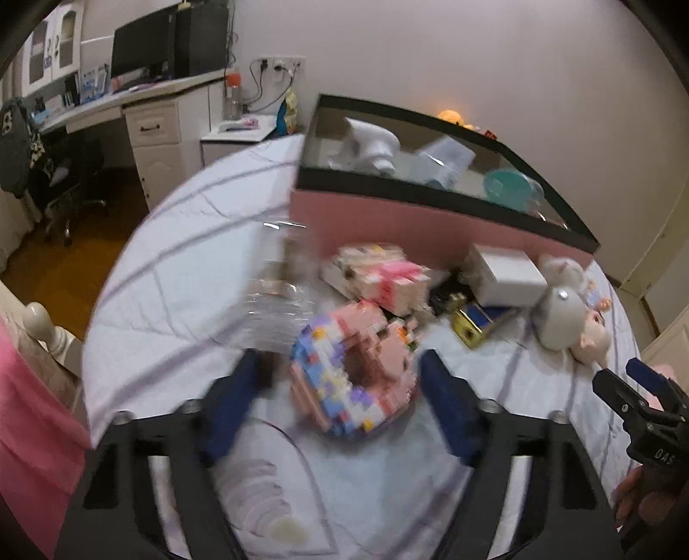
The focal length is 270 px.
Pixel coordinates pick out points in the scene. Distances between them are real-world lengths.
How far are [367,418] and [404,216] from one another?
0.343 feet

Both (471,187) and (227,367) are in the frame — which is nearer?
(227,367)

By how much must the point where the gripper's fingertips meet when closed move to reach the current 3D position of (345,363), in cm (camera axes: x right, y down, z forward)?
(0.3, -0.3, -2.9)

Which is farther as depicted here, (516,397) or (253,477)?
(516,397)

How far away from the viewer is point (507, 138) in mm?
1096

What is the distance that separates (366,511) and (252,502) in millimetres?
44

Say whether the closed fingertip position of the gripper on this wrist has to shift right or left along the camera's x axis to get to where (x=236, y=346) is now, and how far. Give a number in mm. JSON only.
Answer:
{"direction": "left", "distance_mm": 47}

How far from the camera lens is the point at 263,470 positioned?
0.081 meters

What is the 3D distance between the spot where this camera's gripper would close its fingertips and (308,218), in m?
0.073

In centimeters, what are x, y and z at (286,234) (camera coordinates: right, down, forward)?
(-2.8, -2.6, 13.8)

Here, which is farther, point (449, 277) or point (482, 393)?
point (449, 277)

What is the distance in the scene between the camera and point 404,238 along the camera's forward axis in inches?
5.94

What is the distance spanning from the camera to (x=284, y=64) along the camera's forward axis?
960 millimetres

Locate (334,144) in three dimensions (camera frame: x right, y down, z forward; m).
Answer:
(-0.005, -0.166, 0.285)

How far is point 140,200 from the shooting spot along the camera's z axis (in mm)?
1268

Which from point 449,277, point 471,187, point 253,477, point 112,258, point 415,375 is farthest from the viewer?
point 112,258

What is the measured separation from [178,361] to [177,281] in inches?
1.95

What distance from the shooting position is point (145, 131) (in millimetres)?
735

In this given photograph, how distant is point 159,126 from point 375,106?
3.144 ft

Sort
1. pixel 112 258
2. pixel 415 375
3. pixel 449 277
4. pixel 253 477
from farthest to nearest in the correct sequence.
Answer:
pixel 112 258 → pixel 449 277 → pixel 415 375 → pixel 253 477

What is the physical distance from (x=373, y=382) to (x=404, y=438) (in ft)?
0.103

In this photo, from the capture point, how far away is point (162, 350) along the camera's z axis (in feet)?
0.342

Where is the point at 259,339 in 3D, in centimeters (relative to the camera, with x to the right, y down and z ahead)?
(-3.5, 2.5, 11.4)

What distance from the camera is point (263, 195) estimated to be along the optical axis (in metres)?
0.196

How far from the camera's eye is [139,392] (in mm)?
88

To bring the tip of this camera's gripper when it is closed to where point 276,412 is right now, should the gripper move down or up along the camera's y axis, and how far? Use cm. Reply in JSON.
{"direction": "down", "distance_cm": 1.9}

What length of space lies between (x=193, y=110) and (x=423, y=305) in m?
1.174
